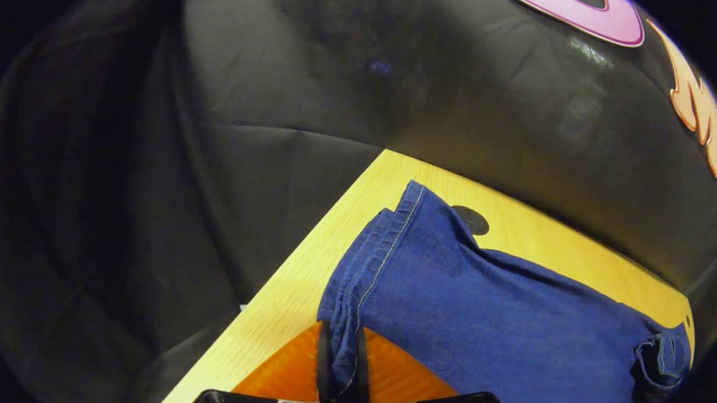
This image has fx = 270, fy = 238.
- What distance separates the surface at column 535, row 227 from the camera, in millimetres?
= 312
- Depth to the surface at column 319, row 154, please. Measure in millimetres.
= 452
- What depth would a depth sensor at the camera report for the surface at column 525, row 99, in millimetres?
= 276
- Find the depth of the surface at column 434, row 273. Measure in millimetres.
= 205
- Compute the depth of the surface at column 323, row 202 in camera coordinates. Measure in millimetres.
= 502
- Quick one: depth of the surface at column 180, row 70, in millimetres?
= 361
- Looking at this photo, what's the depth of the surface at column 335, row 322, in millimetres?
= 152
